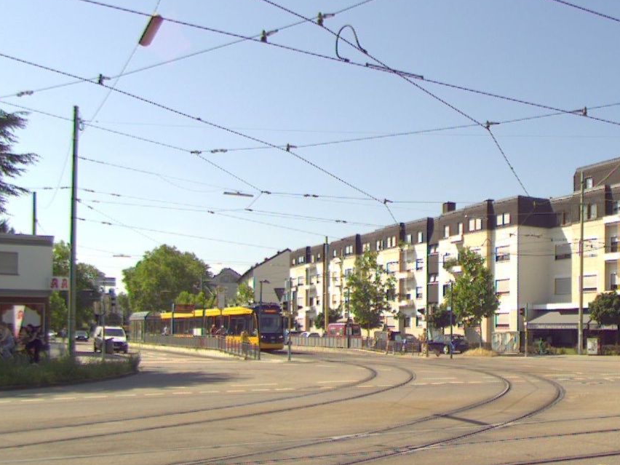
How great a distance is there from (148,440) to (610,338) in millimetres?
50158

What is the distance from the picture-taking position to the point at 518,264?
193 ft

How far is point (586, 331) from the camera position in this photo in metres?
46.2

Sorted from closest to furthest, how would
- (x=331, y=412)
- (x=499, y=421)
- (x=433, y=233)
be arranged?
1. (x=499, y=421)
2. (x=331, y=412)
3. (x=433, y=233)

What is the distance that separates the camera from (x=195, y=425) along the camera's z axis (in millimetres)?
11173

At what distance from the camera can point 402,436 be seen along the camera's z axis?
9.94m

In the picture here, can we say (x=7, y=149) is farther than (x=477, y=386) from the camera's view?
Yes

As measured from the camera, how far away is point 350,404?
45.9 ft

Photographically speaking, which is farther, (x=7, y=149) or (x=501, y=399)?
(x=7, y=149)

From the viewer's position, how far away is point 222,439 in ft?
32.2

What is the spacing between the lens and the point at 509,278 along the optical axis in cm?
5883

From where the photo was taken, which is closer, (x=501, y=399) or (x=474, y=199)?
(x=501, y=399)

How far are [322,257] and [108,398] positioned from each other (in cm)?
6243

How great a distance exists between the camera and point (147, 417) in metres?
12.2

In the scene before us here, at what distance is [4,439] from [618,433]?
8699 mm

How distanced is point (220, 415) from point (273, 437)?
278 centimetres

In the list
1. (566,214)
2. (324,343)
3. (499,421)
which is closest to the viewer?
(499,421)

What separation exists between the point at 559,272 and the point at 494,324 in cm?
690

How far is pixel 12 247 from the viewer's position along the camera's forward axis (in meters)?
46.4

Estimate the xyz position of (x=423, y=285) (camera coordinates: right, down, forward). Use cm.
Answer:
(1154, 511, 7111)

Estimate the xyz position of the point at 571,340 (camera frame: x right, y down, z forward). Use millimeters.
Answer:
(18138, 7103, 47571)

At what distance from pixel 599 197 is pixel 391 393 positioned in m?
43.8

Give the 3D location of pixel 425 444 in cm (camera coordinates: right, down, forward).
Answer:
(154, 271, 921)
